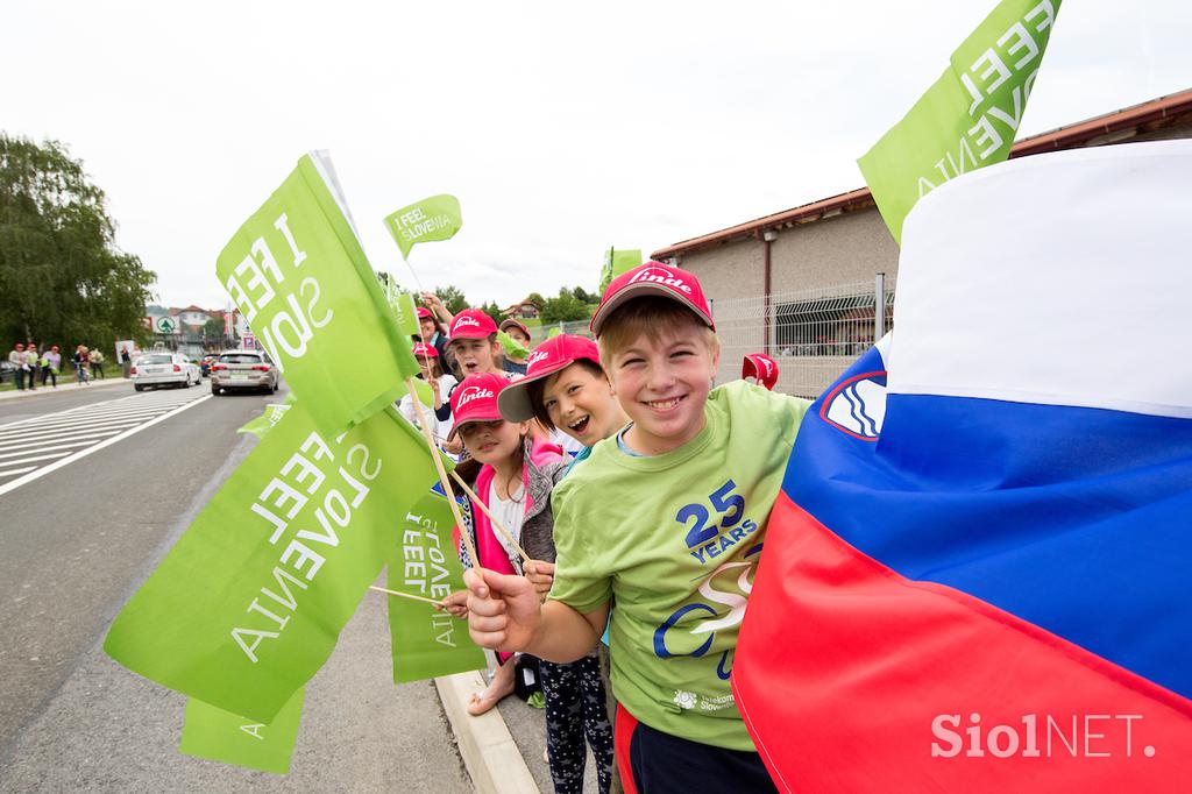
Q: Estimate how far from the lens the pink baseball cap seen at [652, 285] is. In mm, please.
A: Estimated at 1116 millimeters.
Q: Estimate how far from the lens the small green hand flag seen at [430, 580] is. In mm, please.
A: Estimated at 1592 millimeters.
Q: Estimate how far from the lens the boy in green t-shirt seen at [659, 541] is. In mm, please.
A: Estimated at 1107 millimeters.
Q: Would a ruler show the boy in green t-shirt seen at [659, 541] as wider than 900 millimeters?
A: no
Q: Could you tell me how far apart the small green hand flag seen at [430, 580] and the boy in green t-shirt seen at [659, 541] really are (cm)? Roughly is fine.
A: approx 68 centimeters
